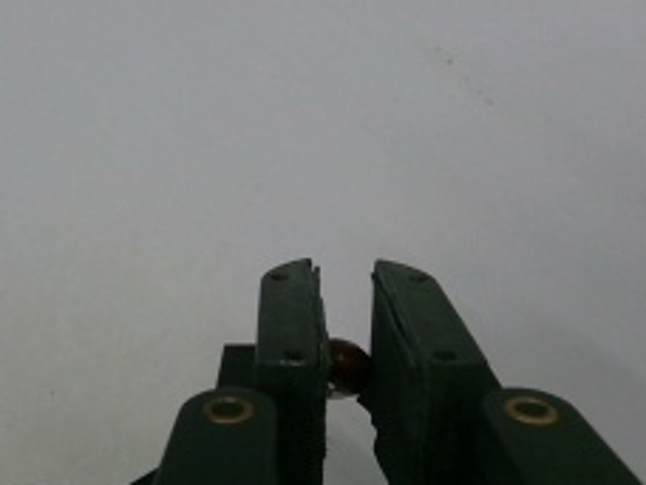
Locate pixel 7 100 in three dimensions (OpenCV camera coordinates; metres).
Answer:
(-0.104, -0.047, 0.199)

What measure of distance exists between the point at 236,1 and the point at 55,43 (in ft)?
0.21

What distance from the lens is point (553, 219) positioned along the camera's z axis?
16.0 cm

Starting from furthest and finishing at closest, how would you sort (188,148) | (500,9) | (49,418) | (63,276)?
(500,9) > (188,148) > (63,276) > (49,418)

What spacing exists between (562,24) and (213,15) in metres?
0.11

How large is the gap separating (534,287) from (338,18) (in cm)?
11.2

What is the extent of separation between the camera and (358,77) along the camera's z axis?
0.19 metres

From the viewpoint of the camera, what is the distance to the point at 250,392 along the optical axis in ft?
0.24

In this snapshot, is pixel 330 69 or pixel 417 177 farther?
pixel 330 69

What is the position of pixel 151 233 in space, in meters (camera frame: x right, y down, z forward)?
(-0.047, -0.002, 0.166)

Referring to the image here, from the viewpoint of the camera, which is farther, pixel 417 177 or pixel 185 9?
pixel 185 9

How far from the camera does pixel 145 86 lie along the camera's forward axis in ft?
0.65

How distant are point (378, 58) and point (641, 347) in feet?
0.37

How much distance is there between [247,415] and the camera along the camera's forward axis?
0.224 ft

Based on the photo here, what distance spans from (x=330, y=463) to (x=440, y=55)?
128 millimetres

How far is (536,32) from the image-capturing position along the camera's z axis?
197 millimetres

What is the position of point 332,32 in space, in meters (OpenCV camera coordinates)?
(0.003, -0.068, 0.204)

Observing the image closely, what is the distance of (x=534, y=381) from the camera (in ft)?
0.45

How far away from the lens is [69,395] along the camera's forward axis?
142mm

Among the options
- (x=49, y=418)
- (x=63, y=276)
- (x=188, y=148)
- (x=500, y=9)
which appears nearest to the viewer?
(x=49, y=418)

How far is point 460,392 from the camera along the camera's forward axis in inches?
2.95

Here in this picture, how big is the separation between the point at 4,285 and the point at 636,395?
0.514 feet

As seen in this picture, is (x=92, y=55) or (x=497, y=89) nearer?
(x=497, y=89)
